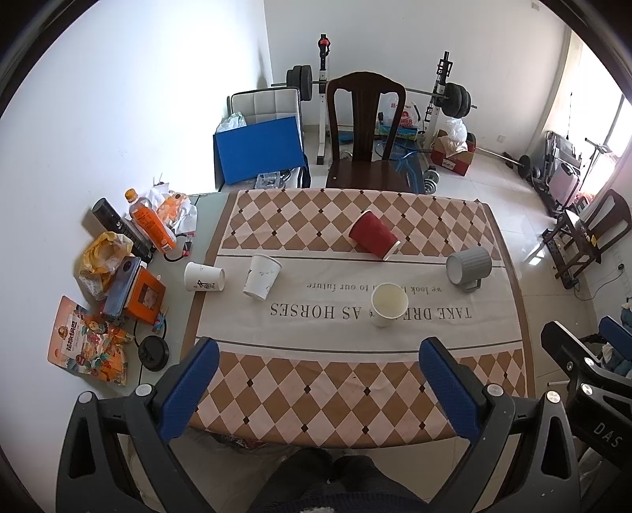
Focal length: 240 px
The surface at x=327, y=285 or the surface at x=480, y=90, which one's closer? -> The surface at x=327, y=285.
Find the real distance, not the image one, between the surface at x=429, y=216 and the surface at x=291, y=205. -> Approx. 16.5 in.
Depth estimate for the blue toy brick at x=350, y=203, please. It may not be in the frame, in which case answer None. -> None
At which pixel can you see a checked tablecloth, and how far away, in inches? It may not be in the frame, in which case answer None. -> x=356, y=379, 18.0 in
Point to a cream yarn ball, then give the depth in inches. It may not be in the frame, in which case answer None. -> None
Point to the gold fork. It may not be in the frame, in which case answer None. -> None
